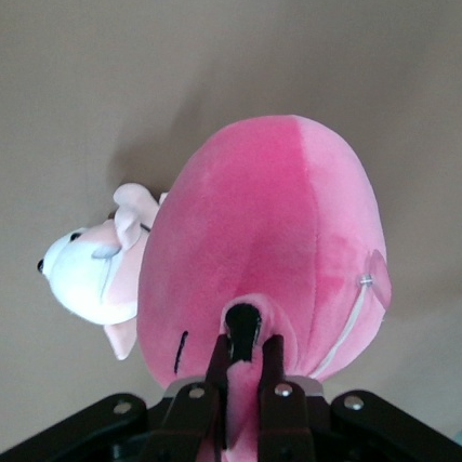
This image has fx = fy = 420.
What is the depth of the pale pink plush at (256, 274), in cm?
22.4
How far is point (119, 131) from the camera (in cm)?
48.9
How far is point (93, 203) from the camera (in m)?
0.528
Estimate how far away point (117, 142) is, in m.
0.495
